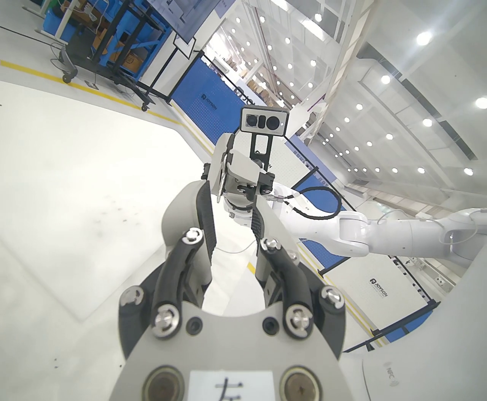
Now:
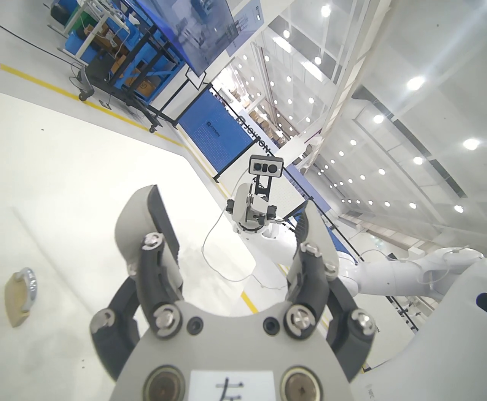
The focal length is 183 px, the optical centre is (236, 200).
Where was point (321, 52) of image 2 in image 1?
[321, 7]
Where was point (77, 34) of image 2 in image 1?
[53, 13]
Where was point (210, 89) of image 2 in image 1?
[203, 57]
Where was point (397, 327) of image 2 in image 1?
[402, 290]
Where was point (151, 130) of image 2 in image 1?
[143, 109]
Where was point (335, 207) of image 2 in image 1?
[340, 177]
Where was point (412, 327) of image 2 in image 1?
[419, 290]
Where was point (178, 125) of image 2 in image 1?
[171, 101]
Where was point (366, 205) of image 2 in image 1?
[373, 173]
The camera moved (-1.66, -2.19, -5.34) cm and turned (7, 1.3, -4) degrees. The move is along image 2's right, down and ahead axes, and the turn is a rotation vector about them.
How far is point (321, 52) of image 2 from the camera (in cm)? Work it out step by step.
Same point in image 1: (321, 7)
Lens distortion: too large to triangulate
Depth: about 420.7 cm
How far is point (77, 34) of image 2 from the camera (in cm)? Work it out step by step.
Same point in image 1: (53, 13)
Lens distortion: too large to triangulate
Depth: about 207.2 cm
